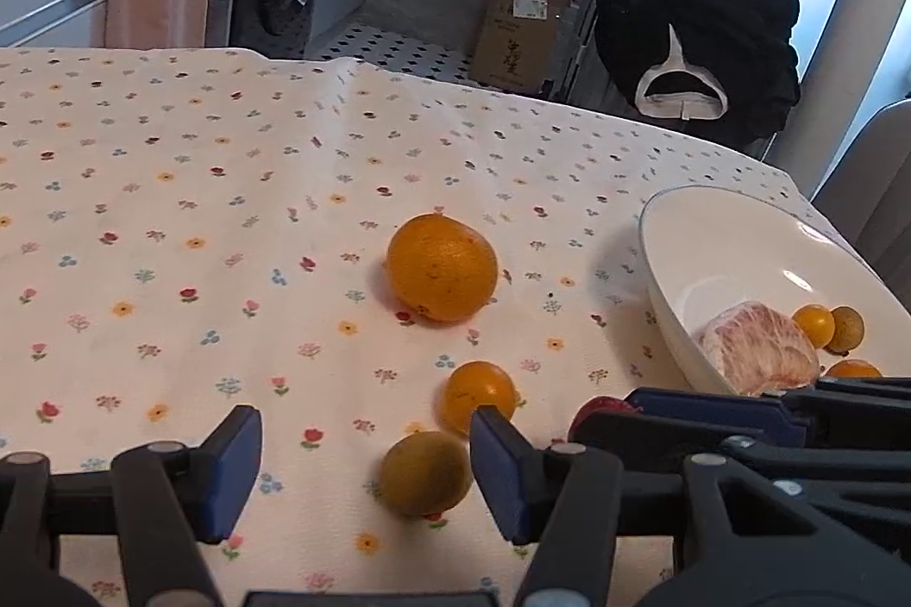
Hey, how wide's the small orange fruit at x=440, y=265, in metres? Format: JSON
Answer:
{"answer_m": 0.044}
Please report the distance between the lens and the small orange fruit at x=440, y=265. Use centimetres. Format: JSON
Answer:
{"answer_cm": 23.8}
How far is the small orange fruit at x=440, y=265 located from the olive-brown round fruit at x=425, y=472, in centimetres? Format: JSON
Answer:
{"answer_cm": 8.4}
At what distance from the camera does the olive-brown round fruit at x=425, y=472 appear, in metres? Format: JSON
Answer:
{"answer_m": 0.181}
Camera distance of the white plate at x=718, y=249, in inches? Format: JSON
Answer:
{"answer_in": 12.3}
